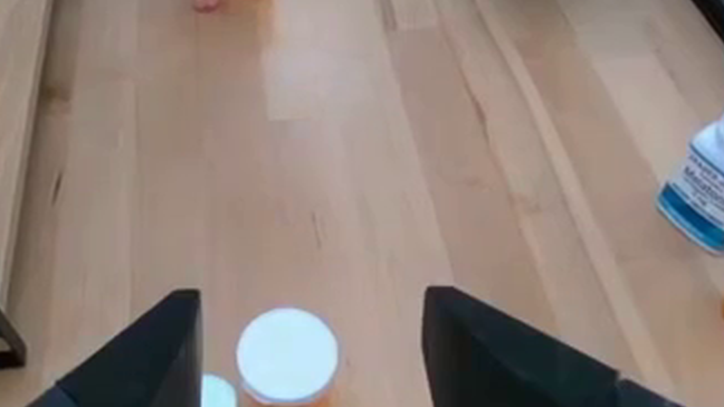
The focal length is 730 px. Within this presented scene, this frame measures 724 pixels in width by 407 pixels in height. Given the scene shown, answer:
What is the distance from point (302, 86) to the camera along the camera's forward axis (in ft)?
1.73

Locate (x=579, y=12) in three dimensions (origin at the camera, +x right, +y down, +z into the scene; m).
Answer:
(0.165, -0.148, 0.588)

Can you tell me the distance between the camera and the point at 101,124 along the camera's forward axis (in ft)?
1.62

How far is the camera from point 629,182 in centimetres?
48.3

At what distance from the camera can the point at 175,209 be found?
1.484ft

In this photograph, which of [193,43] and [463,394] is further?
[193,43]

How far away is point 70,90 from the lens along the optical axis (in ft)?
1.69

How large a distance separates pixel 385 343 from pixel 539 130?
0.20m

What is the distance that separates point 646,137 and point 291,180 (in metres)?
0.24

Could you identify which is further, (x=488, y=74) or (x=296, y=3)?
(x=296, y=3)

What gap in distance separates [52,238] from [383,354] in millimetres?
216

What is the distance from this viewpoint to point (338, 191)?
1.536 ft

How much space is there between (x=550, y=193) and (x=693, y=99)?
0.14 metres

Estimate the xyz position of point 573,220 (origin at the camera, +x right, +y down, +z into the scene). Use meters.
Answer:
(0.125, 0.010, 0.462)

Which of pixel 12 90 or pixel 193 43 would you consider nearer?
pixel 12 90

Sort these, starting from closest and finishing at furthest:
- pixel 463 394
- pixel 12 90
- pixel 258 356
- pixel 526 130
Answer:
pixel 463 394 → pixel 258 356 → pixel 12 90 → pixel 526 130

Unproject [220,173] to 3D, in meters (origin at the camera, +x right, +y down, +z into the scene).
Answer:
(-0.095, -0.020, 0.471)

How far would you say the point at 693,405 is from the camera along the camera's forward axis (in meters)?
0.39

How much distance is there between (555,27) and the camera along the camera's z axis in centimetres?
57.6

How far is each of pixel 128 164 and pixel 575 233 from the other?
28.8cm

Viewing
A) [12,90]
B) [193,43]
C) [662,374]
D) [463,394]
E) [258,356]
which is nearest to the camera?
[463,394]

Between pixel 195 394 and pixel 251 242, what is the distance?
35.1 centimetres

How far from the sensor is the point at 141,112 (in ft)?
1.65
